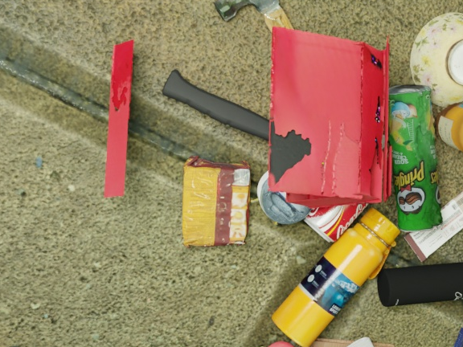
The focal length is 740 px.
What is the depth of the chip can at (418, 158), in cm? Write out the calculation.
Edge pixels: (407, 85), (419, 231)
True size across the view ≈ 22.6 cm
Size in pixels = √((419 − 407)² + (231 − 85)²) = 146 px
Depth = focal length × true size / size in pixels = 740 × 22.6 / 146 = 114.5 cm
